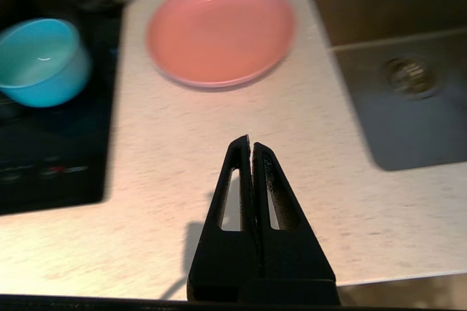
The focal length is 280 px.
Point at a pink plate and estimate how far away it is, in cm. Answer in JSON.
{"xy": [220, 40], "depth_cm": 40.3}
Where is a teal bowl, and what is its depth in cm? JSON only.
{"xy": [31, 62], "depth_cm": 38.4}
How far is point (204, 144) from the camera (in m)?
0.33
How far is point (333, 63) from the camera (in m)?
0.36
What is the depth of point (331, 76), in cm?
35.3
